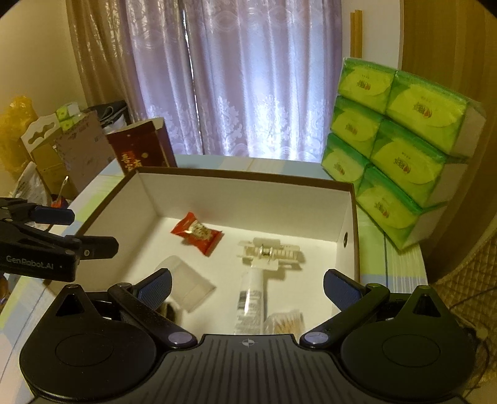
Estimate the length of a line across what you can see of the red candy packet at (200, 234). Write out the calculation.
Real size ≈ 7.1 cm
Endpoints: (180, 221), (216, 245)
Size in the image = √((216 - 180)² + (245 - 221)²) = 43 px
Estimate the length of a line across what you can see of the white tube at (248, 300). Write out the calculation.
Real size ≈ 3.2 cm
Endpoints: (238, 299), (264, 303)
Size in the image = √((264 - 238)² + (303 - 299)²) = 26 px
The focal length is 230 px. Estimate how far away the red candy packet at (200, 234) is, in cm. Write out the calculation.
Depth = focal length · real size / size in the image = 230 · 7.1 / 43 = 38.0 cm
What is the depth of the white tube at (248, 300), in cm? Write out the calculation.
Depth = focal length · real size / size in the image = 230 · 3.2 / 26 = 28.3 cm
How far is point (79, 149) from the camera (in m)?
0.965
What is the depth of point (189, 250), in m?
0.367
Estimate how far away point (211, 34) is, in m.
0.978
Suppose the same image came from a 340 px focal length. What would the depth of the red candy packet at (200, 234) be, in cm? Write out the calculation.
Depth = focal length · real size / size in the image = 340 · 7.1 / 43 = 56.1 cm
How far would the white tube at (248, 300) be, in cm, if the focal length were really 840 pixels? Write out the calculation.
Depth = focal length · real size / size in the image = 840 · 3.2 / 26 = 103.4 cm
